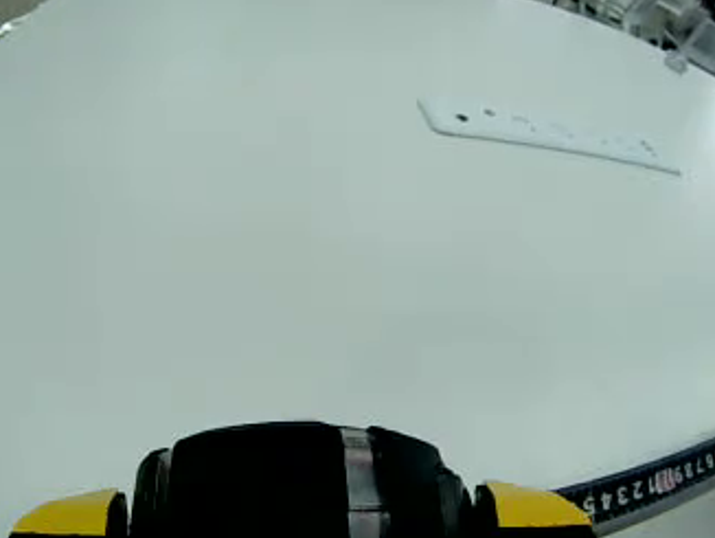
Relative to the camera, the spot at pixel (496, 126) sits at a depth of 36.7 cm.
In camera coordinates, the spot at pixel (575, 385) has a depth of 21.1 cm.
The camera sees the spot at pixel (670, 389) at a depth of 21.8 cm.
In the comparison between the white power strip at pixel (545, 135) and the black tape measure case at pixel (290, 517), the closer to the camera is the black tape measure case.
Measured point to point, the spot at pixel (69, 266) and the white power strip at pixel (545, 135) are 37.6 cm apart.
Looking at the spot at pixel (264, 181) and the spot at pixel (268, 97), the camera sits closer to the spot at pixel (264, 181).
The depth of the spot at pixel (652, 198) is 35.2 cm.
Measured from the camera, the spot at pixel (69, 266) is 20.2 cm away.
